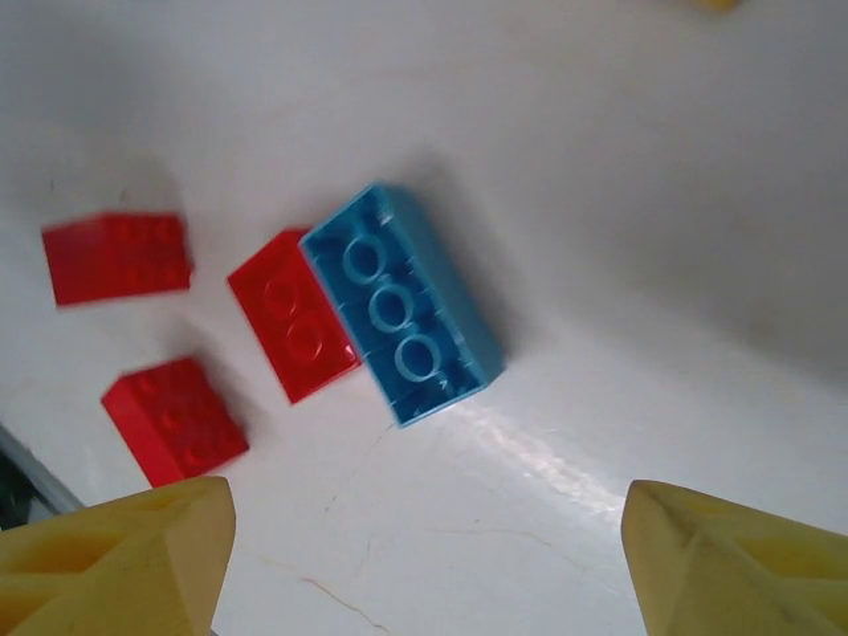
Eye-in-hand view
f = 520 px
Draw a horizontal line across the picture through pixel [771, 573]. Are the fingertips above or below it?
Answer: Above.
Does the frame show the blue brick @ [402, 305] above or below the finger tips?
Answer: Above.
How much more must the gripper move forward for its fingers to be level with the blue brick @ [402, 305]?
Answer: Approx. 6.7 cm.
